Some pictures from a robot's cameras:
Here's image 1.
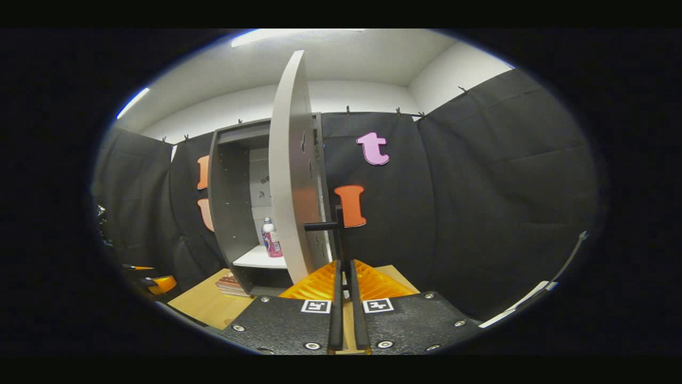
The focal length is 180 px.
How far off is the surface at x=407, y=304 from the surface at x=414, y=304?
approx. 0.3cm
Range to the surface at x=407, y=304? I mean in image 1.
approx. 5.6cm
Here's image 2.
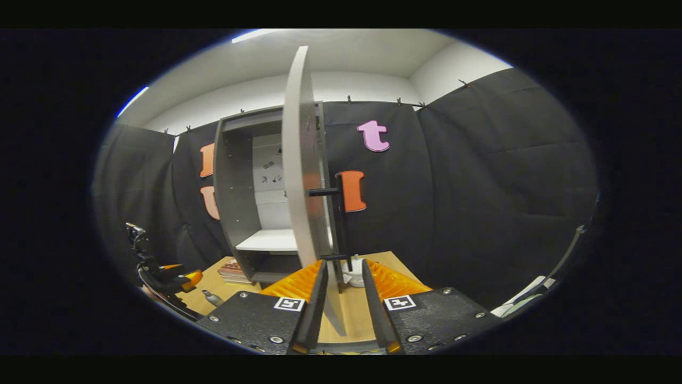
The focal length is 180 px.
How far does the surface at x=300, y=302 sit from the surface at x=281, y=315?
approx. 1.4cm
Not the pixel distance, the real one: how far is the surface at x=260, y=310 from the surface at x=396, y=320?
approx. 5.9cm
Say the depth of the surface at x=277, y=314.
approx. 5.2cm
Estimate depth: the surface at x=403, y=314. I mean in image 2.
approx. 5.0cm
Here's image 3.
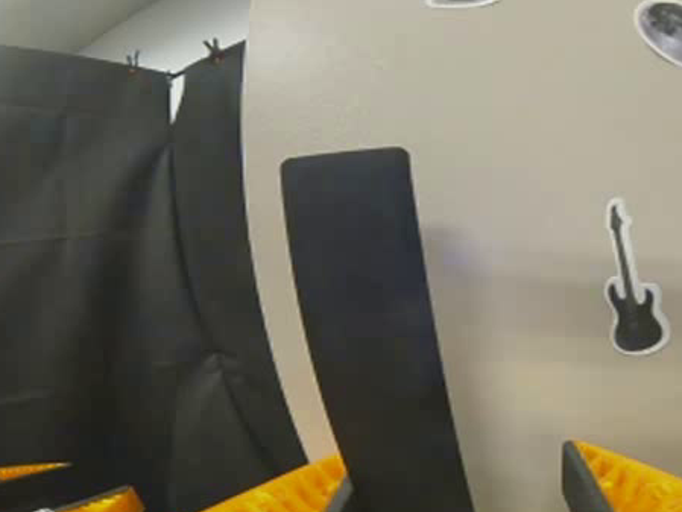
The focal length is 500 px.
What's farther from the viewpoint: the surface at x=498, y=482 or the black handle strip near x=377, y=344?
the surface at x=498, y=482
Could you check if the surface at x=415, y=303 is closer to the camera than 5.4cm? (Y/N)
N
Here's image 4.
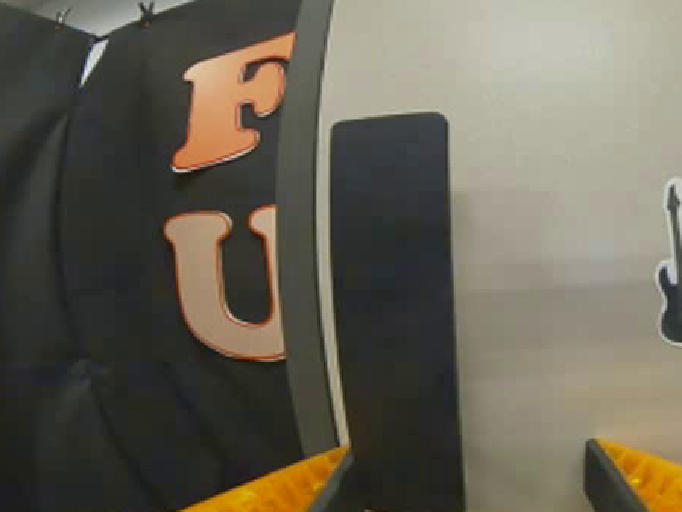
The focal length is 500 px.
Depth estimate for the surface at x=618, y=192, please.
approx. 12.9cm
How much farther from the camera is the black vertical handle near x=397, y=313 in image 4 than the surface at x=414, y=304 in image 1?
7.1cm
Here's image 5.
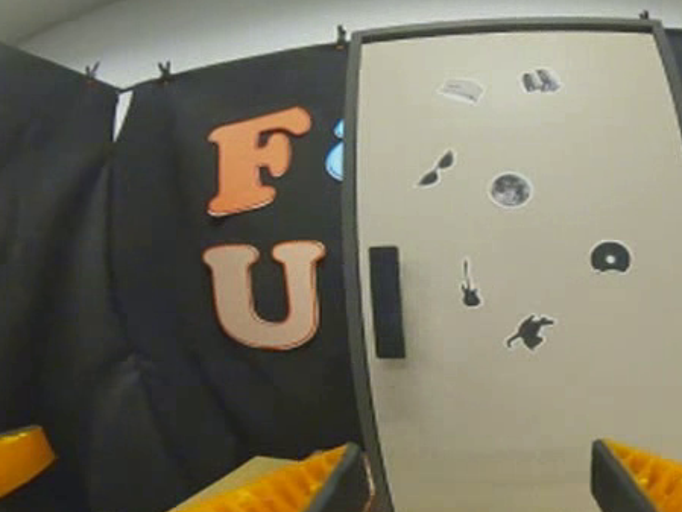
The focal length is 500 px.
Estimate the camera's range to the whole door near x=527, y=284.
approx. 40.5cm
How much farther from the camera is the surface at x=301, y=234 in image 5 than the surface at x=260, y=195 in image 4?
33.9cm
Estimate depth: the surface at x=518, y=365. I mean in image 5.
approx. 40.3cm
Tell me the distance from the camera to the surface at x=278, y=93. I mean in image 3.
approx. 15.2cm
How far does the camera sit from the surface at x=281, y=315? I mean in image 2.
approx. 5.2cm
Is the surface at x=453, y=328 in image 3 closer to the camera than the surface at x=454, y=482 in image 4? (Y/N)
N
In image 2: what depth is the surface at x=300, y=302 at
approx. 6.4cm
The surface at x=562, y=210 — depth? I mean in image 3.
approx. 12.9cm
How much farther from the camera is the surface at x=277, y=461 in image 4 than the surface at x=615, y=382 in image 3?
57.2cm
